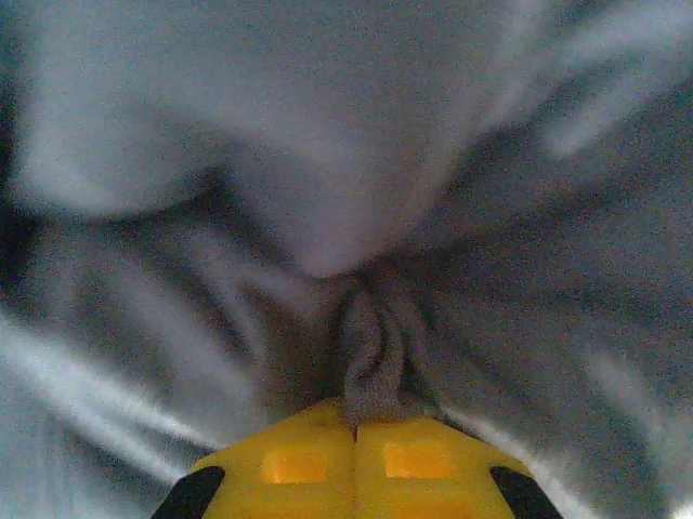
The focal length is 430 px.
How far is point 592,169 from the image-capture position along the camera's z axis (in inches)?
3.32

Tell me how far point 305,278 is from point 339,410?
0.03 metres

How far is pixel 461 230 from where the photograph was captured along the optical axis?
0.305 ft

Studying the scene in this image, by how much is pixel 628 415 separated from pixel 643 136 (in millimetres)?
55

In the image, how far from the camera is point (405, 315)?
0.308 feet

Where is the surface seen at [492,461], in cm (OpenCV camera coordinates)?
(2.2, 3.0, 6.4)

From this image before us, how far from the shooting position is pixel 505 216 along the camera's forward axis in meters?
0.09

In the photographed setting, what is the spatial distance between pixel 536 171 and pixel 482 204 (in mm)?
12

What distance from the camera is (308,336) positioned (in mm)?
97

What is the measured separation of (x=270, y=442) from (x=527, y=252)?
0.209 ft

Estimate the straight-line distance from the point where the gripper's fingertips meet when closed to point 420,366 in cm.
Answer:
1.9

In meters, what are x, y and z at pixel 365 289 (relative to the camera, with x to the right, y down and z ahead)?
(0.004, 0.006, 0.097)

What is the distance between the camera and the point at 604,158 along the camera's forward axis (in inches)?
3.29

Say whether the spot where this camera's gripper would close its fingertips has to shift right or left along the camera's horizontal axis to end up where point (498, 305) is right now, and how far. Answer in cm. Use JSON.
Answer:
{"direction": "right", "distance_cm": 3.1}

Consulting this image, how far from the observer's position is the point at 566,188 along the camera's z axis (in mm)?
86

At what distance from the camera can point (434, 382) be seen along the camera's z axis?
0.09 metres

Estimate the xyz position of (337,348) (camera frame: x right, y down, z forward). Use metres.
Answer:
(-0.002, 0.019, 0.097)

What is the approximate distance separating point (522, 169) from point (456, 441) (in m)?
0.06

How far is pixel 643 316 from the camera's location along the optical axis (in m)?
0.08

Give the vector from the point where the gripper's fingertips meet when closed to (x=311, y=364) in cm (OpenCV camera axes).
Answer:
(-1.0, -1.1, 0.6)

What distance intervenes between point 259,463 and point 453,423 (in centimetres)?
4.1
